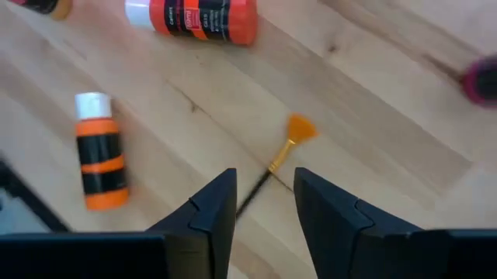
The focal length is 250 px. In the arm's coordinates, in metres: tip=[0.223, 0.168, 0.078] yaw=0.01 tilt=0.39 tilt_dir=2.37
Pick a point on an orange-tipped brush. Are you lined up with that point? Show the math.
Orange-tipped brush: pixel (303, 131)
Where the gripper would land: (293, 152)
Gap right in the picture ~ 0.006 m
Gap up in the picture ~ 0.016 m
Picture right, in the arm's axes = (cos(yaw), sin(yaw)) = (cos(0.01), sin(0.01)) = (1.000, 0.010)
Picture up, in the arm's axes = (-sin(yaw), cos(yaw)) = (-0.010, 1.000)
Move = gap right * picture right + gap up * picture up = 0.006 * (1.000, 0.010) + 0.016 * (-0.010, 1.000) = (0.006, 0.016) m
New position = tip + move = (0.223, 0.168) + (0.006, 0.016) = (0.229, 0.184) m
Length of the move = sqrt(0.006**2 + 0.016**2) = 0.017 m
Lined up (within 0.02 m)? 0.017 < 0.02, so yes
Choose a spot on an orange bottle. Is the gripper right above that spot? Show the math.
Orange bottle: pixel (97, 129)
Where the gripper would land: (293, 152)
Gap right in the picture ~ -0.157 m
Gap up in the picture ~ 0.017 m
Picture right, in the arm's axes = (cos(yaw), sin(yaw)) = (cos(0.01), sin(0.01)) = (1.000, 0.010)
Picture up, in the arm's axes = (-sin(yaw), cos(yaw)) = (-0.010, 1.000)
Move = gap right * picture right + gap up * picture up = -0.157 * (1.000, 0.010) + 0.017 * (-0.010, 1.000) = (-0.157, 0.015) m
New position = tip + move = (0.223, 0.168) + (-0.157, 0.015) = (0.066, 0.183) m
Length of the move = sqrt((-0.157)**2 + 0.015**2) = 0.158 m
Lined up (within 0.02 m)? 0.158 >= 0.02, so no
